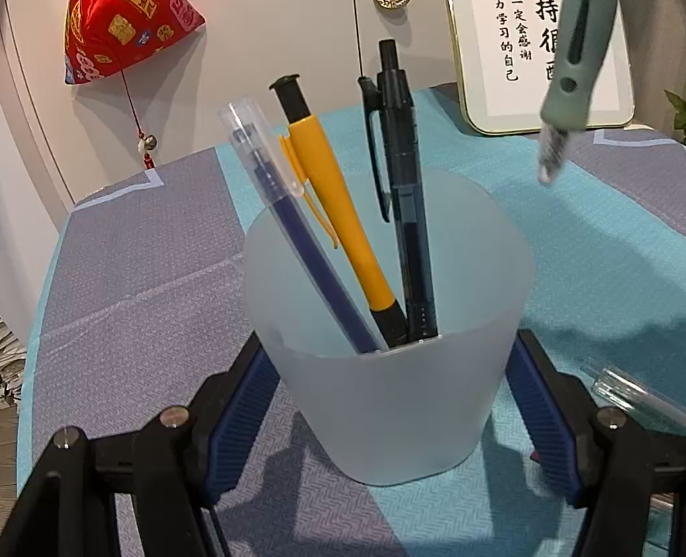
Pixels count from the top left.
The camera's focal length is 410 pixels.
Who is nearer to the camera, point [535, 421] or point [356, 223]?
Point [535, 421]
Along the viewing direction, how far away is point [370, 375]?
Approximately 8.2cm
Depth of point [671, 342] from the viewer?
Approximately 15.4cm
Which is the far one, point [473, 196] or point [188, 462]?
Point [473, 196]
